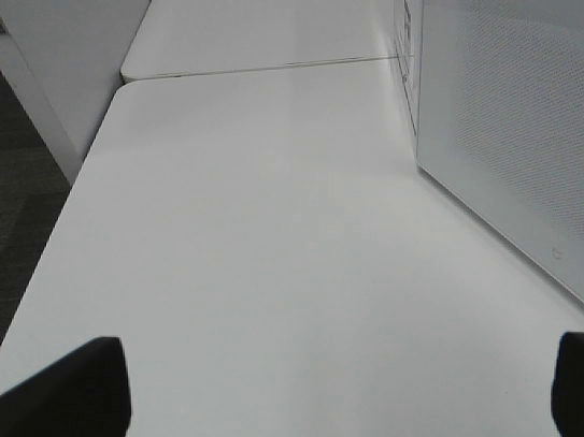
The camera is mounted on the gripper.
Straight-line range from the fingertips to the white microwave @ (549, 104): 29 cm.
